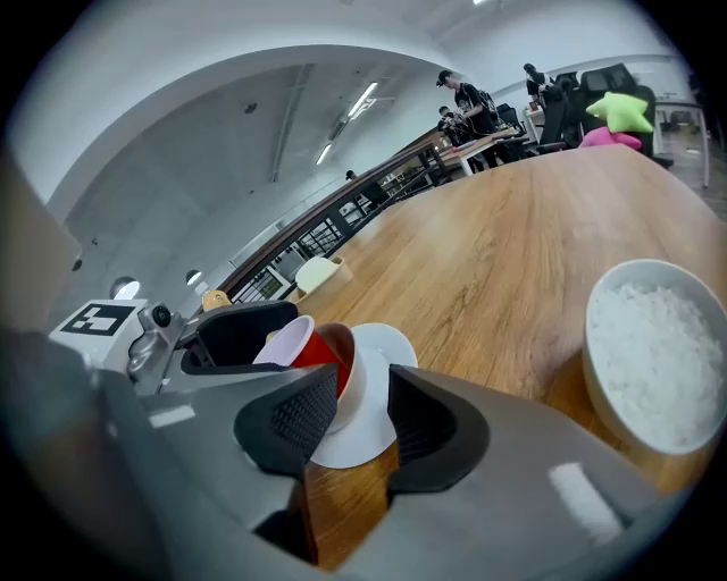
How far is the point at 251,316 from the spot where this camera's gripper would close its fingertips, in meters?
0.108

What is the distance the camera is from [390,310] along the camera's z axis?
23.1 centimetres

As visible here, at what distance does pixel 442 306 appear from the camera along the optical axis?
0.180 metres

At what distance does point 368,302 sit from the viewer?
0.914 ft

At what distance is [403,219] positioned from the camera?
0.539 m

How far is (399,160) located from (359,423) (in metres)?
1.426

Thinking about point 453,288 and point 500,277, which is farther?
point 453,288

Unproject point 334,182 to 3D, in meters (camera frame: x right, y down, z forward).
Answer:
(-1.134, -4.169, 6.307)

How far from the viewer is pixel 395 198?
3.602 ft

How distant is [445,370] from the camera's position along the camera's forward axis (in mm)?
126

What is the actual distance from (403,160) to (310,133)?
5.065 m

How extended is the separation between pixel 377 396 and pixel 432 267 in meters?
0.190

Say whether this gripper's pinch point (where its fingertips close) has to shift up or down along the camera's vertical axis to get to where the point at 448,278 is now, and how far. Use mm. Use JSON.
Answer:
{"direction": "up", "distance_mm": 62}

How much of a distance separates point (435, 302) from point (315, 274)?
305 mm

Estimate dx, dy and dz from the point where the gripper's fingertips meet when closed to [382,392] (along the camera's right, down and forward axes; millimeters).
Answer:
(25, 44, 34)

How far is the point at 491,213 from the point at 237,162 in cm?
549.7

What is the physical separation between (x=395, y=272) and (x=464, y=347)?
0.618 feet

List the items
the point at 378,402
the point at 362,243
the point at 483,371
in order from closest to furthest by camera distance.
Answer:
the point at 483,371 < the point at 378,402 < the point at 362,243

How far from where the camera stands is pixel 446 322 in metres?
0.161

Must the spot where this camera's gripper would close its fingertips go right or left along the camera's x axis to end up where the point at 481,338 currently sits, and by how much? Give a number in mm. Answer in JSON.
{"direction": "right", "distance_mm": 107}

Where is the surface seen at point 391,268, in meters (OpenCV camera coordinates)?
(0.054, -0.032, 0.323)

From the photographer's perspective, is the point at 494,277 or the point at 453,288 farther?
the point at 453,288

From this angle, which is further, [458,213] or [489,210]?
[458,213]

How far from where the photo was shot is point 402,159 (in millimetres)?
1097

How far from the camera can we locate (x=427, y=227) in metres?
0.371

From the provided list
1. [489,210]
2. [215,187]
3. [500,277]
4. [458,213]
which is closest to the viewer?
[500,277]

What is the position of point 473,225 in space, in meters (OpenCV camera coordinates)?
(0.193, -0.105, 0.263)
